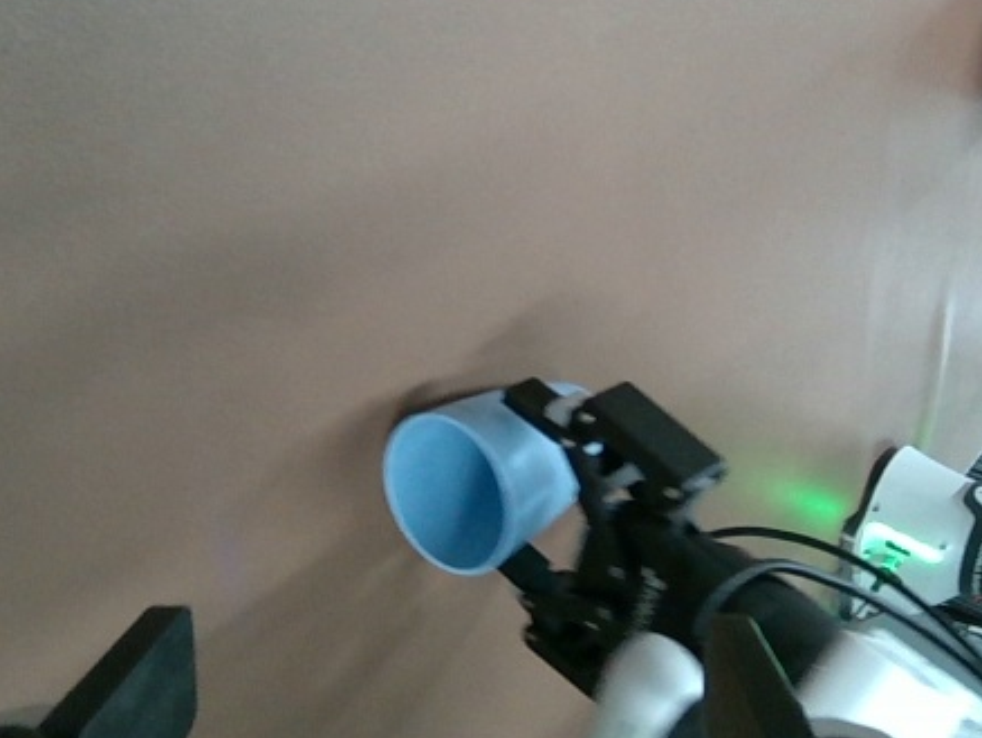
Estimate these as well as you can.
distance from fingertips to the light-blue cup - 22.2 cm
